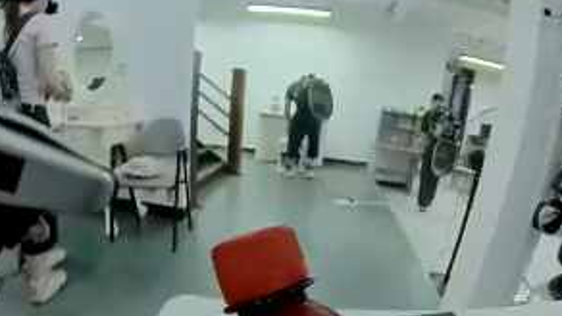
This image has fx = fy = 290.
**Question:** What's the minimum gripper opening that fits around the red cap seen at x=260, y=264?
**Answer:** It's about 2.8 cm across.

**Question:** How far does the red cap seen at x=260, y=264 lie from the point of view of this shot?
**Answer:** Looks like 8.6 cm.

